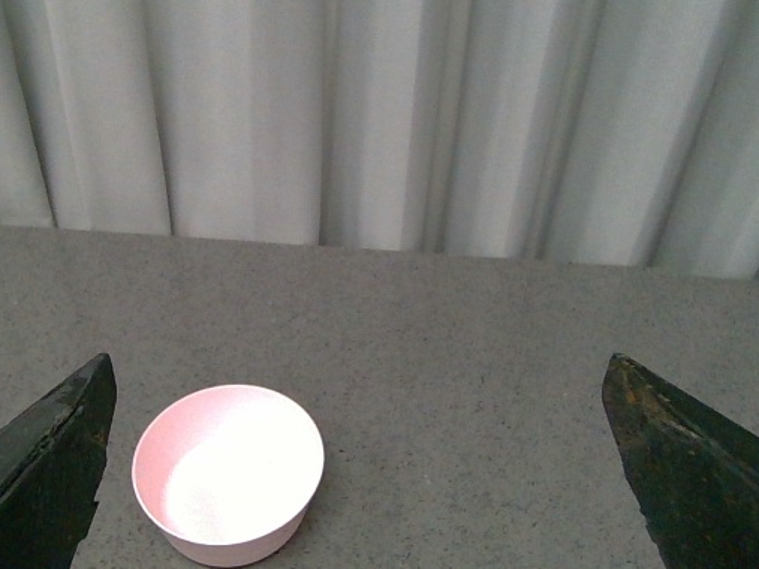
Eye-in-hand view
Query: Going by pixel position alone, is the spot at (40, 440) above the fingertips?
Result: no
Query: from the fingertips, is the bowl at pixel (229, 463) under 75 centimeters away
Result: yes
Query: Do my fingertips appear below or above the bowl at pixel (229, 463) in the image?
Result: above
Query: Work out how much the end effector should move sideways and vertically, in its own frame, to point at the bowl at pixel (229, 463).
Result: left 5.9 centimeters, down 29.3 centimeters
